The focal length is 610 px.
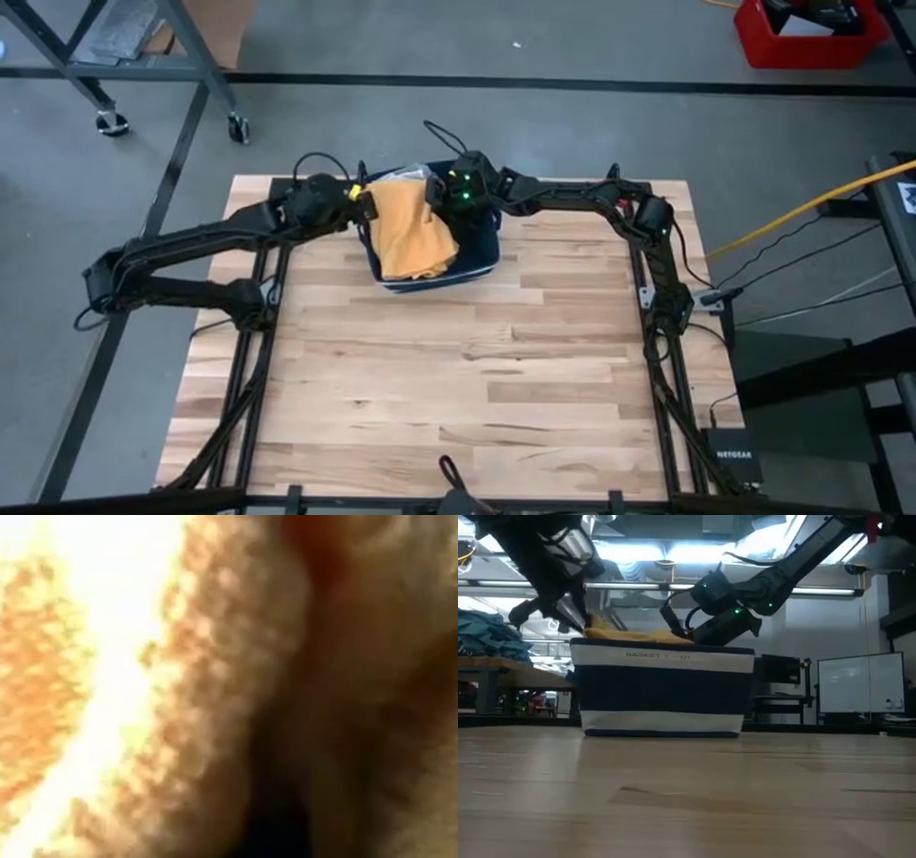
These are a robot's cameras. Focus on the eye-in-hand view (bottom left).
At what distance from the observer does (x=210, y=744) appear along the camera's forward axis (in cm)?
6.5

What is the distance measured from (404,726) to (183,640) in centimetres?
3.3

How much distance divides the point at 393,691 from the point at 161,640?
3.2cm

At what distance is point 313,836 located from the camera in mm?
87

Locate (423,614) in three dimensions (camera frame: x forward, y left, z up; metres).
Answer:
(0.071, -0.023, 0.009)

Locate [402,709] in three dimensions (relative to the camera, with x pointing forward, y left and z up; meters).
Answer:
(0.080, -0.023, -0.003)

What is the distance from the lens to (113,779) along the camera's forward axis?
0.216 feet

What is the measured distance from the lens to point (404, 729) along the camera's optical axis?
0.079 meters

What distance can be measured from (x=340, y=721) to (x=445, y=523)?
29mm

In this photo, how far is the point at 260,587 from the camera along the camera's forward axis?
0.211ft

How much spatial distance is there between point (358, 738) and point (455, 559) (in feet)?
0.091

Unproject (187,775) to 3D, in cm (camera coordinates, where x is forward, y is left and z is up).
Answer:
(6.5, 0.4, -0.9)

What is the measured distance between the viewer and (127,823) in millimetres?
65

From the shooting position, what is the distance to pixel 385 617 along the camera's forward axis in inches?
2.83

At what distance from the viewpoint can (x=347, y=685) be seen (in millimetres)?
79

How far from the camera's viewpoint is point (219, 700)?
6.5cm

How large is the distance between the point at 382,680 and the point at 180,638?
1.12 inches
